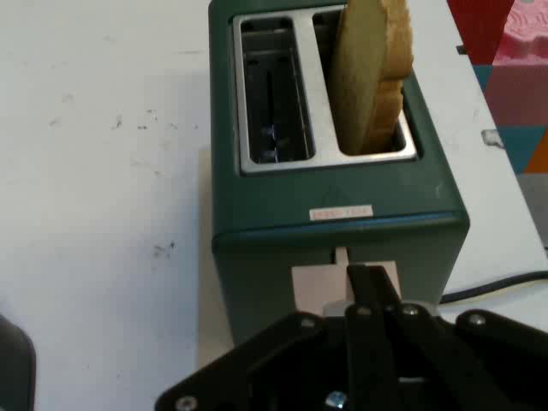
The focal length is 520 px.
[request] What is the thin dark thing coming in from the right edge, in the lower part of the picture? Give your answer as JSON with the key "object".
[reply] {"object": "power cord"}
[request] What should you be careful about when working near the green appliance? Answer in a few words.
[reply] Avoid touching its hot metal top
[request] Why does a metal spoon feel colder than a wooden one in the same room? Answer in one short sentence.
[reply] Metal conducts heat away from your hand faster than wood does.
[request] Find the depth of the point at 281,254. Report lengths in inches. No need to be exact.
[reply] 10 inches
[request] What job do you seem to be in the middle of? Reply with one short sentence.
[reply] I seem to be toasting a slice of bread in a toaster.
